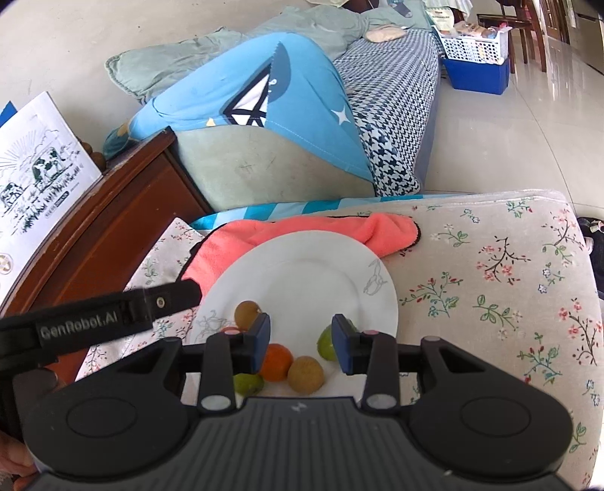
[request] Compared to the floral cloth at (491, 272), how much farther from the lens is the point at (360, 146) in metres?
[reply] 0.13 m
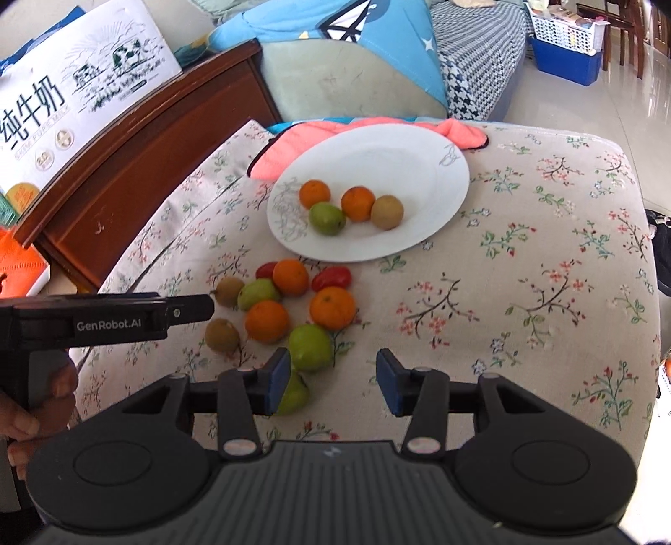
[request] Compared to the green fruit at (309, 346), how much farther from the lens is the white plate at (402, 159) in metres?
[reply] 0.11 m
